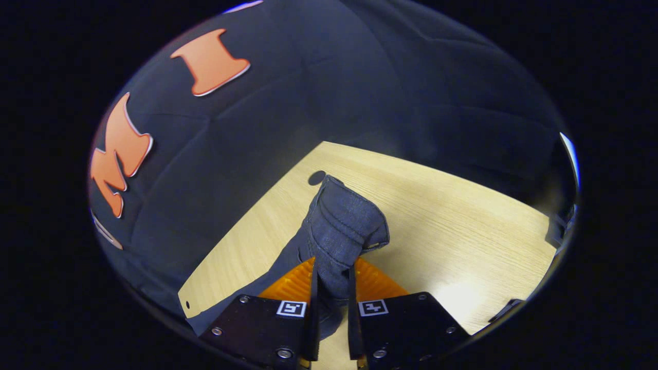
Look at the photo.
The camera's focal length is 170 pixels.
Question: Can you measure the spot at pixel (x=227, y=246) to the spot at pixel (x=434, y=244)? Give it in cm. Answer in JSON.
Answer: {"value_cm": 40.0}

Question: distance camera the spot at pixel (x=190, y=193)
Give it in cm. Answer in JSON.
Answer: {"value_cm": 34.1}

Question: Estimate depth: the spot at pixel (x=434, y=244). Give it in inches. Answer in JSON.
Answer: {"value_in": 5.9}

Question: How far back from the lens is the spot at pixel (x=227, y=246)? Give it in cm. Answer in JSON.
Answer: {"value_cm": 31.0}

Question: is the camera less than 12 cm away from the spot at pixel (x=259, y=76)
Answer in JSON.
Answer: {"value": false}

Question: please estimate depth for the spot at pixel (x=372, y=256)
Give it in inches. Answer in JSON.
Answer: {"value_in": 7.0}

